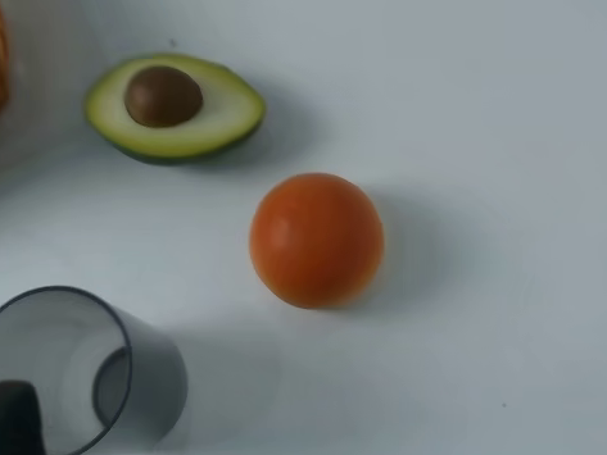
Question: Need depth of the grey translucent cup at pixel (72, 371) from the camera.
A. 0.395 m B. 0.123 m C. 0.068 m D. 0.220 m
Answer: A. 0.395 m

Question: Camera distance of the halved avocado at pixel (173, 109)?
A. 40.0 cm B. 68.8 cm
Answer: A. 40.0 cm

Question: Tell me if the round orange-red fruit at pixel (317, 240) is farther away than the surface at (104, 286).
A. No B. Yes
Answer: A. No

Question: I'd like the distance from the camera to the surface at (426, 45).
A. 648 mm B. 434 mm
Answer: B. 434 mm

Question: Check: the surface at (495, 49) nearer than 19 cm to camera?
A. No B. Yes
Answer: A. No

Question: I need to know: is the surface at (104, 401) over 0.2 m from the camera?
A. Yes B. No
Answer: A. Yes

